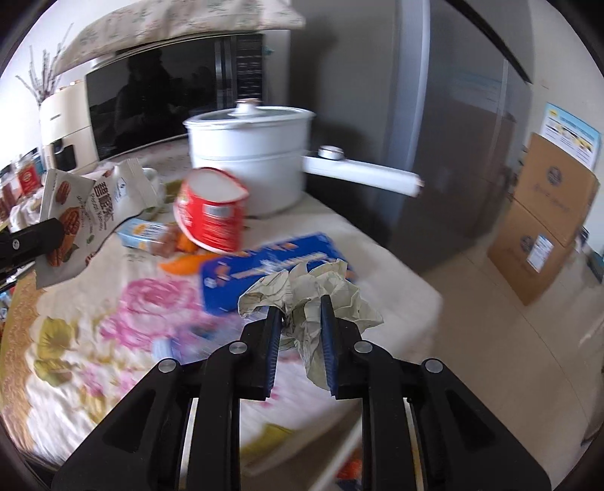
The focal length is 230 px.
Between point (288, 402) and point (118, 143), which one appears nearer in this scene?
point (288, 402)

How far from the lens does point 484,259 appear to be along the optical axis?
78.2 centimetres

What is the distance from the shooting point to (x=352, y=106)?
0.460 m

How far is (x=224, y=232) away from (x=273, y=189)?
0.400ft

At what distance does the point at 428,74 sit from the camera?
26.4cm

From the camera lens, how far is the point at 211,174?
1.027 ft

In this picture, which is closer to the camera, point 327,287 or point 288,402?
point 327,287

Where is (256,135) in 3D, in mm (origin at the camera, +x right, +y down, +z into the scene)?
(-65, -161, 306)

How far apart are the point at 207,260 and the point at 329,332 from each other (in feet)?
0.789

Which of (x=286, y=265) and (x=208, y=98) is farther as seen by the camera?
(x=208, y=98)

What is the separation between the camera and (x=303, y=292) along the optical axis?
0.124 meters

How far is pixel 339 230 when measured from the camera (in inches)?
15.15

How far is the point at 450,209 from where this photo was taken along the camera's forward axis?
54.2 cm

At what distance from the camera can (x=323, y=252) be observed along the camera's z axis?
0.998 feet

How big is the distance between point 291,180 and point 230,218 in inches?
5.74

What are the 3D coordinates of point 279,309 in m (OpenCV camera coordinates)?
(-0.011, 0.030, 0.109)

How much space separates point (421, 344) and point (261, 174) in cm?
35.0
